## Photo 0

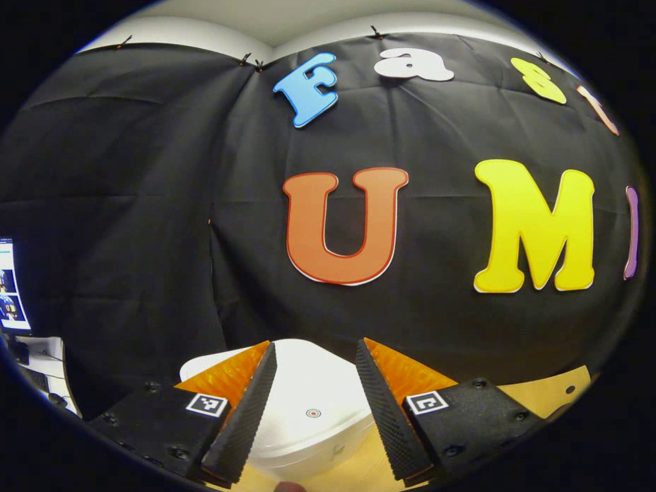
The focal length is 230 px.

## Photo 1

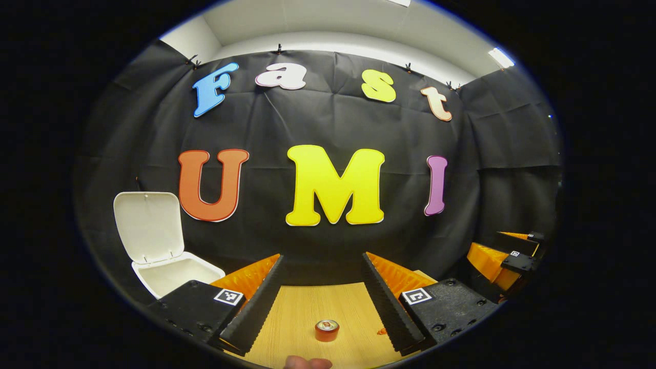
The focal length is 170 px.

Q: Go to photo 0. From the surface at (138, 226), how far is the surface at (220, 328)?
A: The surface at (138, 226) and the surface at (220, 328) are 44.5 cm apart.
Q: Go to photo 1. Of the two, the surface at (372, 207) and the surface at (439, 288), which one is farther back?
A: Of the surface at (372, 207) and the surface at (439, 288), the more remote from the camera is the surface at (372, 207).
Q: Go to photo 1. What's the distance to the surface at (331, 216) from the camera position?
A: From the look of it, the surface at (331, 216) is 52.3 cm from the camera.
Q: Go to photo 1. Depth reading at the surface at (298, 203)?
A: The surface at (298, 203) is at a depth of 51.2 cm.
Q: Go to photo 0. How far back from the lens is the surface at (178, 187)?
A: The camera's distance to the surface at (178, 187) comes out to 54.2 cm.
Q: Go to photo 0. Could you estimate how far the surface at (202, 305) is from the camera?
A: From the look of it, the surface at (202, 305) is 60.2 cm from the camera.
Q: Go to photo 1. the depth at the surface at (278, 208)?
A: The z-distance from the camera to the surface at (278, 208) is 50.6 cm.
